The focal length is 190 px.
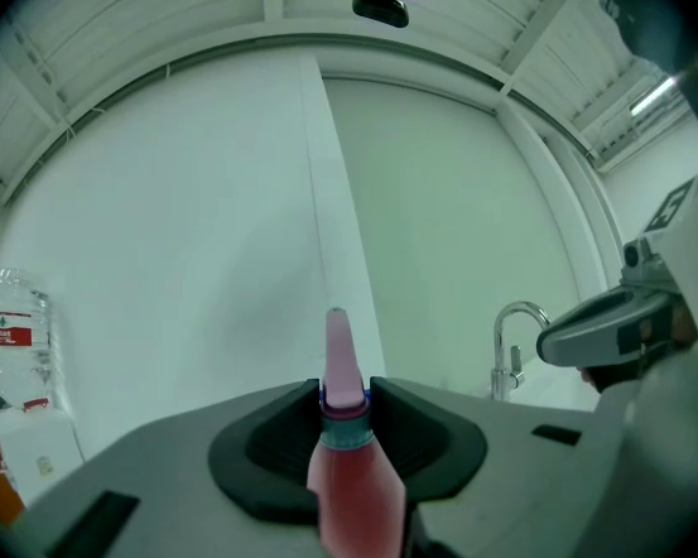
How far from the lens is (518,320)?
637 millimetres

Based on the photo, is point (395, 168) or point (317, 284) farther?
point (395, 168)

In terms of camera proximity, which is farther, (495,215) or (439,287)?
(495,215)

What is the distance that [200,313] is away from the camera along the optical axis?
1.085ft

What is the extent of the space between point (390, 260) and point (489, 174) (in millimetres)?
879

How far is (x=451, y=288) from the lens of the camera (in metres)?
0.606

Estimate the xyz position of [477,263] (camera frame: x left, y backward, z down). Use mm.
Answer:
(-498, -661, -62)

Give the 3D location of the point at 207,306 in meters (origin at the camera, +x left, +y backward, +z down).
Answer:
(0.293, -0.337, 0.056)

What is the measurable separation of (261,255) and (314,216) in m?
0.148

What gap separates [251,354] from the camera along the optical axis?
12.95 inches

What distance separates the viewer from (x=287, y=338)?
1.137 ft

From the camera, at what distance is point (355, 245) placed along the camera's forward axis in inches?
16.43

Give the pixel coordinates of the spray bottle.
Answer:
[347, 486]

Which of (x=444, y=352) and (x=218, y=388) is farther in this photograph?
(x=444, y=352)

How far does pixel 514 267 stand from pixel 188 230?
3.863ft

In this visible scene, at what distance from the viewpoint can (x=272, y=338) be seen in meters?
0.342

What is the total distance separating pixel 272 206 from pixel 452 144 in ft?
3.446

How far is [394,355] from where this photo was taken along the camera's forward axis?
20.07 inches
